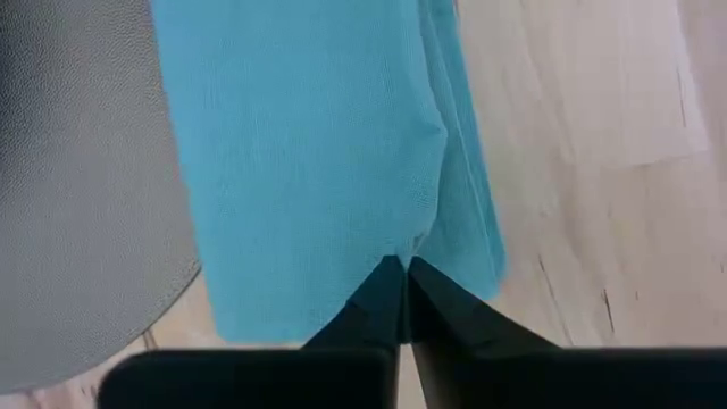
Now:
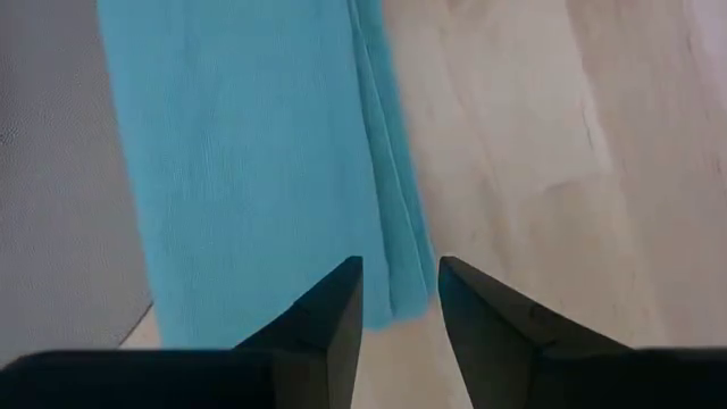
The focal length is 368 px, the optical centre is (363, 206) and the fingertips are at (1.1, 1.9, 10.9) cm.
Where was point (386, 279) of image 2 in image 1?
[450, 266]
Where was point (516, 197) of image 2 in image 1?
[596, 173]
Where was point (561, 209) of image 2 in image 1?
[647, 190]
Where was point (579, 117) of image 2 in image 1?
[674, 89]
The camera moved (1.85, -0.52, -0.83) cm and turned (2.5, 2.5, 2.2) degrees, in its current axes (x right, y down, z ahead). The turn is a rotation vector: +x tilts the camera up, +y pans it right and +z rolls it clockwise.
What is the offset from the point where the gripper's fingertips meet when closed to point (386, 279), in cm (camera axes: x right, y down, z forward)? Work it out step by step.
Same point in image 1: (450, 266)
Lens distortion: small
Without the rotation = (450, 266) rotated by (-2.5, -2.5, -2.2) degrees = (436, 279)
Disparity in x = 436 - 386 = 50 px
Pixels from centre = 436 - 363 = 73 px
Depth = (focal length * move right - pixels from centre * move ahead) / disparity = (368 * 1.85 - 73 * (-0.83)) / 50 = (680.8 - (-60.59)) / 50 = 741.39 / 50 = 14.8 cm
Right of the camera = (x - centre x) * depth / focal length = (386 - 363) * 14.8 / 368 = 0.9 cm
Down from the camera = (y - centre y) * depth / focal length = (279 - 206) * 14.8 / 368 = 2.9 cm
Offset = (right, down, depth) - fingertips = (0.9, 2.9, 14.8) - (1.1, 1.9, 10.9) = (-0.2, 1.0, 3.9) cm
Between the fingers? no
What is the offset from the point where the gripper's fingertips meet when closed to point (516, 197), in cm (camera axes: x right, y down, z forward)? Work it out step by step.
Same point in image 1: (596, 173)
Lens distortion: small
Without the rotation = (596, 173) rotated by (-2.5, -2.5, -2.2) degrees = (572, 181)
Disparity in x = 572 - 516 = 56 px
Pixels from centre = 572 - 363 = 209 px
Depth = (focal length * move right - pixels from centre * move ahead) / disparity = (368 * 1.85 - 209 * (-0.83)) / 56 = (680.8 - (-173.47)) / 56 = 854.27 / 56 = 15.3 cm
Right of the camera = (x - centre x) * depth / focal length = (516 - 363) * 15.3 / 368 = 6.4 cm
Down from the camera = (y - centre y) * depth / focal length = (197 - 206) * 15.3 / 368 = -0.4 cm
Offset = (right, down, depth) - fingertips = (6.4, -0.4, 15.3) - (1.1, 1.9, 10.9) = (5.3, -2.3, 4.4) cm
Between the fingers? no
